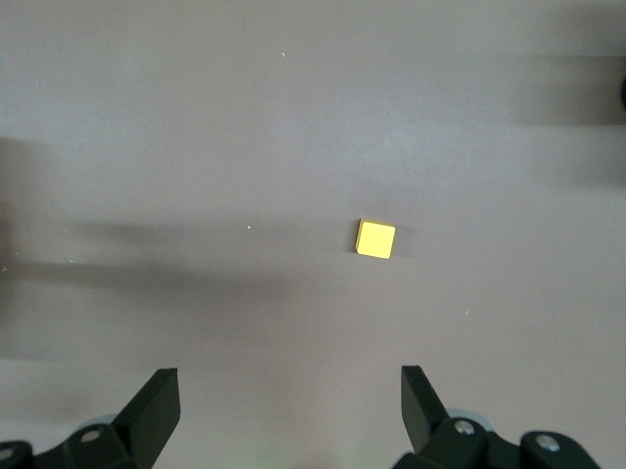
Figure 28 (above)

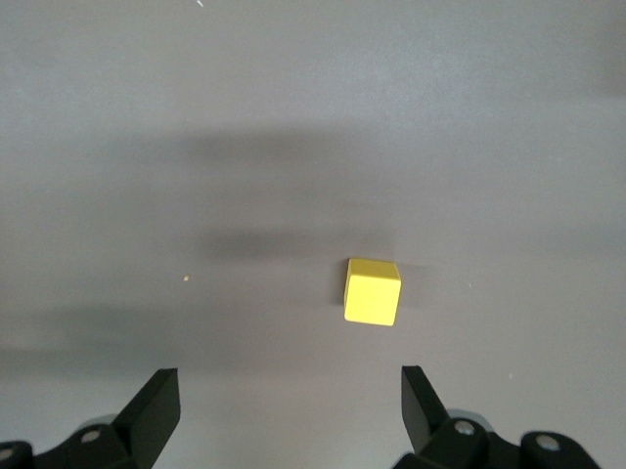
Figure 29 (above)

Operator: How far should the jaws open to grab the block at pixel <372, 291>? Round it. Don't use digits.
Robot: five centimetres
